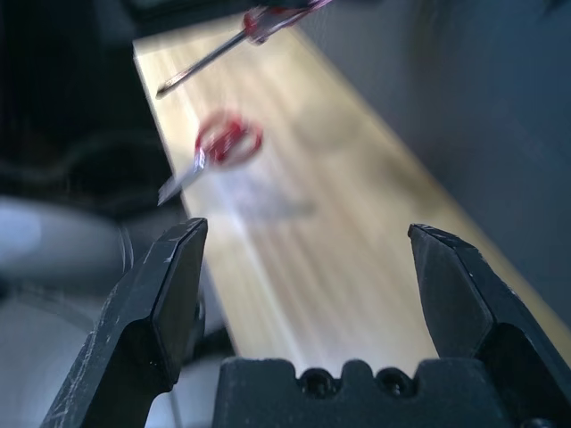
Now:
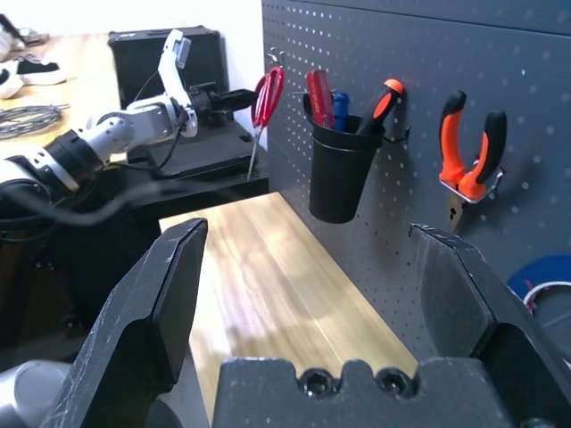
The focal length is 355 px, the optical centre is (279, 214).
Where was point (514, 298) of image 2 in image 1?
on the gripper
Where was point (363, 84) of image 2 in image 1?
out of view
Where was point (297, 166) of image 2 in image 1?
out of view
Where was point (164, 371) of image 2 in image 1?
on the gripper
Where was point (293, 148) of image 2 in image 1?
out of view
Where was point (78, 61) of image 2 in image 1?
out of view
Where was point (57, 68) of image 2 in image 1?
out of view
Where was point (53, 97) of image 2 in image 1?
out of view
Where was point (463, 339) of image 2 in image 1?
on the gripper
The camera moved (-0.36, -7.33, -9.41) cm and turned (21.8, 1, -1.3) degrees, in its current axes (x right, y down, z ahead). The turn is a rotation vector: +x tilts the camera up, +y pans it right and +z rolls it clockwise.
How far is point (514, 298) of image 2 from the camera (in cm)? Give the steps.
Same point in image 1: it moves with the camera, so can't triangulate
Depth by eye: about 8.4 cm
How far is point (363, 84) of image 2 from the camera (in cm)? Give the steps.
Same point in image 1: out of view, so can't triangulate
Depth by eye: about 45.9 cm
